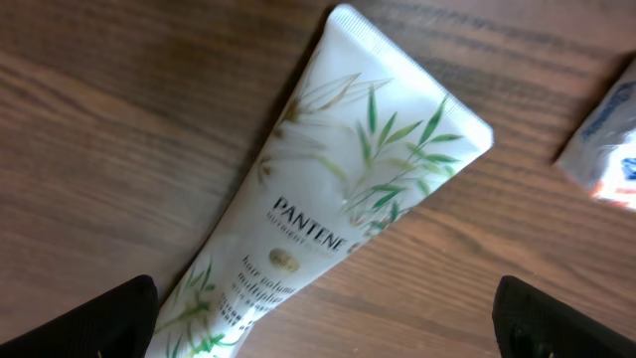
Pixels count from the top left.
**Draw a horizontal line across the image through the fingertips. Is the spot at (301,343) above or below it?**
below

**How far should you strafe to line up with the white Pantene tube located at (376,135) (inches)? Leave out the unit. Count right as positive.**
0.9

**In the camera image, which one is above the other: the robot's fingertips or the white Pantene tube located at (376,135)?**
the white Pantene tube located at (376,135)

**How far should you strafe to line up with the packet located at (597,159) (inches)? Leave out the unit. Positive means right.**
4.3

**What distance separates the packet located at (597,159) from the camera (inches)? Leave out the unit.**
4.9

